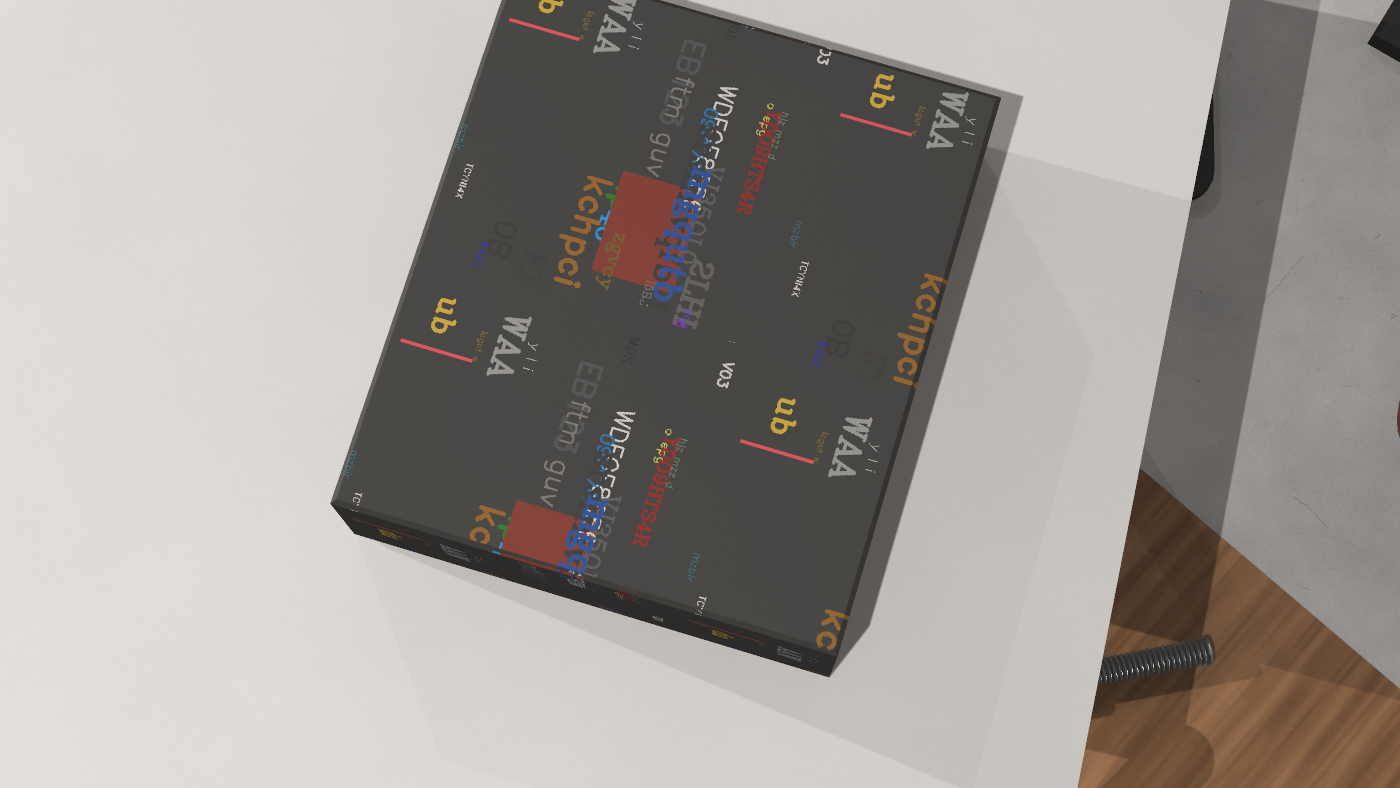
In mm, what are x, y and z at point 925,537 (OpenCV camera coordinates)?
(36, 23, 414)

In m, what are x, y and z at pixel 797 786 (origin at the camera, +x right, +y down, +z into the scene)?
(0.015, 0.061, 0.405)

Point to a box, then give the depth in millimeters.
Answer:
(669, 320), 392 millimeters

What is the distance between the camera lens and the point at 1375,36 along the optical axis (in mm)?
945

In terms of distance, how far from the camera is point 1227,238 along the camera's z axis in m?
0.940

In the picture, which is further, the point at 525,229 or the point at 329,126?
the point at 329,126

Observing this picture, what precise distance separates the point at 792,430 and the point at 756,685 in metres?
0.046

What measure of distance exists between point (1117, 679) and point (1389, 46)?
0.836 ft

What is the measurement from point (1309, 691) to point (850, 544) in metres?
0.558

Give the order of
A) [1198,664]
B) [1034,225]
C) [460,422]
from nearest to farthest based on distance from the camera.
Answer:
[460,422], [1034,225], [1198,664]

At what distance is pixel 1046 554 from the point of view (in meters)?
0.413

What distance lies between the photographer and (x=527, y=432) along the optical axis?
0.388m

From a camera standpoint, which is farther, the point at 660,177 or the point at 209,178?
the point at 209,178

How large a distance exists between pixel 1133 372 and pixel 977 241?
0.033 m

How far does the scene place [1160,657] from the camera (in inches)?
35.22

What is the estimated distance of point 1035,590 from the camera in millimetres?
412

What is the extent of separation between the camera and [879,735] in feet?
1.335

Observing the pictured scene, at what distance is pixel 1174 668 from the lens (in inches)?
35.27
